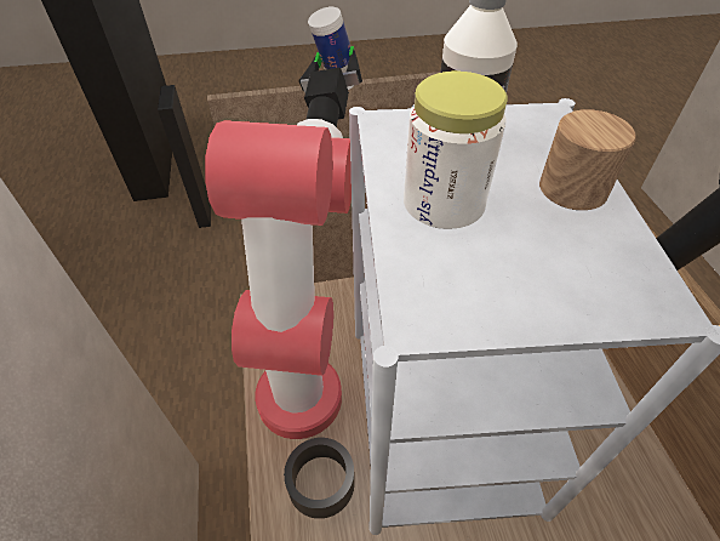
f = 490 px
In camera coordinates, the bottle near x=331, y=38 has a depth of 81.5 centimeters.
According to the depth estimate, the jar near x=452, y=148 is 36.3 centimeters from the camera.
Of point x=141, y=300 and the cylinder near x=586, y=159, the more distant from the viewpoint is point x=141, y=300.
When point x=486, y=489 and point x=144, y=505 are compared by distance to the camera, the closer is point x=486, y=489.
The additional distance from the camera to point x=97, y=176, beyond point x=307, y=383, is 177.5 centimeters.
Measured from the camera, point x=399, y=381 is 49.6 centimeters away.
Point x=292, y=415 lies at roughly 75.6 centimeters from the camera.
